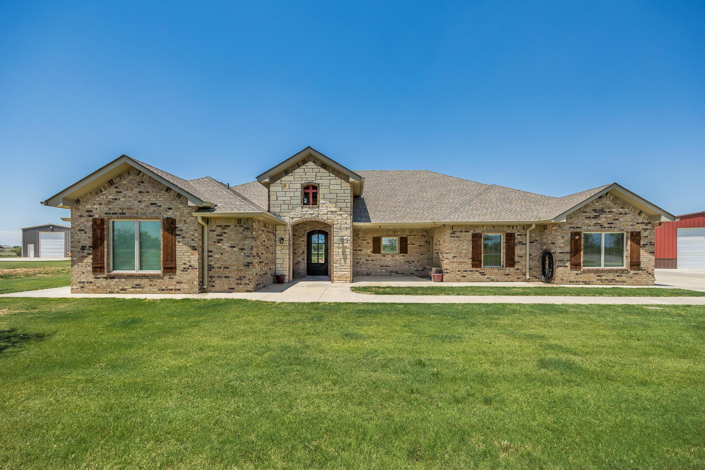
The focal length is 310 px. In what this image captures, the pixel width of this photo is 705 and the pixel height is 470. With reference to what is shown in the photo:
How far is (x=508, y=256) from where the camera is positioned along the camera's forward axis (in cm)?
1480

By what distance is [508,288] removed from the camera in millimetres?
12227

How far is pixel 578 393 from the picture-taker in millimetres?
3701

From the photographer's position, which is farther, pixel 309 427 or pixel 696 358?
pixel 696 358

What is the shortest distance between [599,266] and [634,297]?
164 inches

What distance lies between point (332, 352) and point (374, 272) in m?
12.3

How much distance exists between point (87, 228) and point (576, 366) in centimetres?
1434

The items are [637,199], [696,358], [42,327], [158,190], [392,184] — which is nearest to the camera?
[696,358]

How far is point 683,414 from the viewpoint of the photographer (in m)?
3.30

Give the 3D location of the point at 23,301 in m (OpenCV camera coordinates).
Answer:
(-9.78, 1.98, 9.22)

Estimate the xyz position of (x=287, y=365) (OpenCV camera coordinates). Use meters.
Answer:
(-0.94, 1.89, 4.47)

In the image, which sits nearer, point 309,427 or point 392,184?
point 309,427

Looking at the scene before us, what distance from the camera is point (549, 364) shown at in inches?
180

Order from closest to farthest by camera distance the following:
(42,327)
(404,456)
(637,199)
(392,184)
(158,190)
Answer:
1. (404,456)
2. (42,327)
3. (158,190)
4. (637,199)
5. (392,184)

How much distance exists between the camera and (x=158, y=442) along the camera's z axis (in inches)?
110

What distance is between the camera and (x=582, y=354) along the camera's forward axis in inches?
196

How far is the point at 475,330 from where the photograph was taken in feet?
20.8

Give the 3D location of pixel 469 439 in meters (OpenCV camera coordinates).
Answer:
(1.07, 1.87, 2.83)

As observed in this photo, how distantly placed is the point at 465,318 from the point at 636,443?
176 inches

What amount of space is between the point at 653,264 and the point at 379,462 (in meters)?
17.5

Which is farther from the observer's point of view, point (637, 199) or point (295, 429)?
point (637, 199)

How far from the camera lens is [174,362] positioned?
181 inches

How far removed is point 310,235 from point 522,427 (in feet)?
46.2
